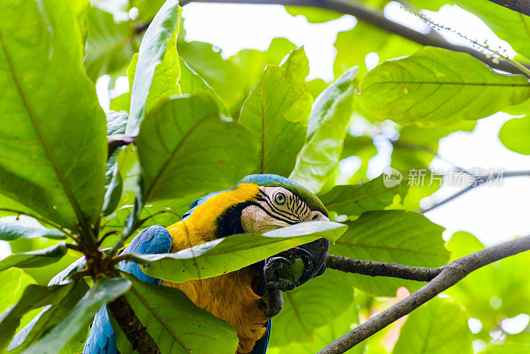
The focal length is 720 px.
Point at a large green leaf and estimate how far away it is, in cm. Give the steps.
Position in the image: (234, 251)
Endpoints: (145, 271), (344, 225)
Apparent size = sqrt((344 - 145)**2 + (271 - 225)**2) = 204 px
Real size ~ 17.0 cm
Depth = focal length * real size / apparent size = 720 * 17.0 / 204 = 60.0 cm
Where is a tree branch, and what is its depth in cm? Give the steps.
Position in the image: (382, 269)
Endpoints: (326, 262), (439, 273)
Apparent size = sqrt((439 - 326)**2 + (273 - 262)**2) = 114 px
Real size ~ 12.3 cm
Depth = focal length * real size / apparent size = 720 * 12.3 / 114 = 77.7 cm
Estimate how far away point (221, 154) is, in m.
0.566
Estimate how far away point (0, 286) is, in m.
0.807
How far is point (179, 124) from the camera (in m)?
0.556
